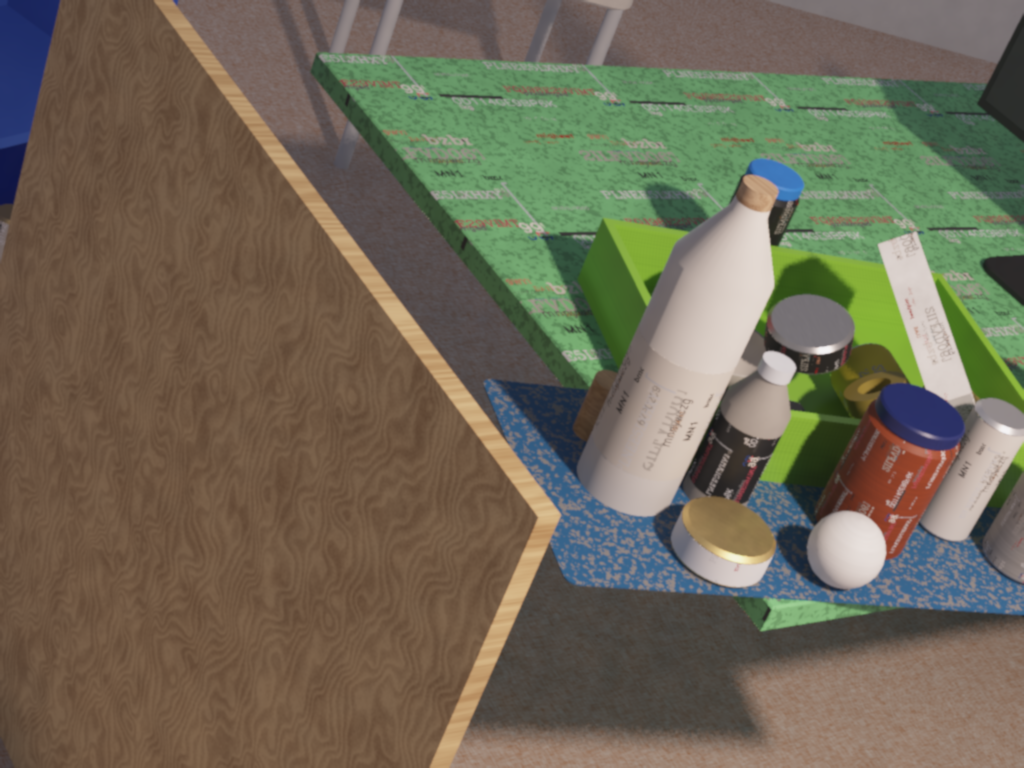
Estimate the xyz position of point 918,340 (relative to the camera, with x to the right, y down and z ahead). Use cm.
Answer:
(37.8, -4.0, 188.6)

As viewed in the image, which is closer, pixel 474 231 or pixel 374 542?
pixel 374 542

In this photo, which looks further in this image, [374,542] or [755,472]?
[755,472]

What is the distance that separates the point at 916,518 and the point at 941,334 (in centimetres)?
19.4

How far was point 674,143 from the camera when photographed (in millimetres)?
2387

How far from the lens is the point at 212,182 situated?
1.82 metres

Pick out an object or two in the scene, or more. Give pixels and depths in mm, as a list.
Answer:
- ball [846, 550]: 1712 mm
- can [810, 333]: 1942 mm

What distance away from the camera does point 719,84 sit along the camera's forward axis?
2576 millimetres

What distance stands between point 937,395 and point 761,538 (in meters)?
0.22

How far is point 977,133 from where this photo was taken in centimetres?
273.3

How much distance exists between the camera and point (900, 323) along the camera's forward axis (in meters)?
2.17

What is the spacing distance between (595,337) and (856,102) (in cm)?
87.0

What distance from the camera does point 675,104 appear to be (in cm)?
248.0

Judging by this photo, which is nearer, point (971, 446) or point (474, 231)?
point (971, 446)

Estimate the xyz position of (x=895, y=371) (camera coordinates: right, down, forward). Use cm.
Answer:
(37.0, -1.2, 195.9)

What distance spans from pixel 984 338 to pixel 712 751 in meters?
0.87

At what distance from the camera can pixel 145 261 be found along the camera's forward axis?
194.8 cm

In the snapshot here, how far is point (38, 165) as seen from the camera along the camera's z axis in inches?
84.65
